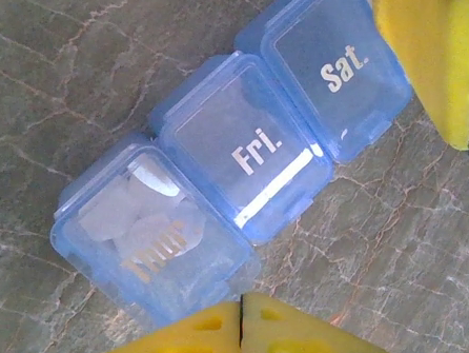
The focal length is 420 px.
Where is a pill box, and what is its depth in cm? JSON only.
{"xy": [317, 38], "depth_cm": 9.2}
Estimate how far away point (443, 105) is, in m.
0.08
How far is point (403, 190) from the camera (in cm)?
14.5
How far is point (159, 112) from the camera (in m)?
0.09
